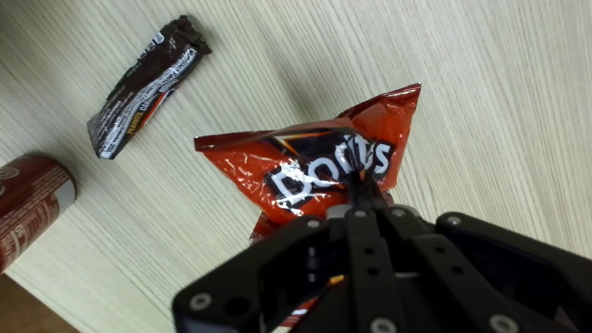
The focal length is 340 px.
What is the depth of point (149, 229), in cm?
32.5
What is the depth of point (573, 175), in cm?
32.4
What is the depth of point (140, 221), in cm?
32.1
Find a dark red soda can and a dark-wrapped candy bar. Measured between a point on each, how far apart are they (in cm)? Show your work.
Dark red soda can: pixel (34, 208), depth ≈ 24.5 cm
Dark-wrapped candy bar: pixel (145, 90), depth ≈ 24.6 cm
Gap across the image ≈ 11.7 cm
Depth gap = 24.6 − 24.5 = 0.1 cm
Straight-line distance = √(gap across the image² + depth gap²) = √(11.7² + 0.1²) = 11.7 cm
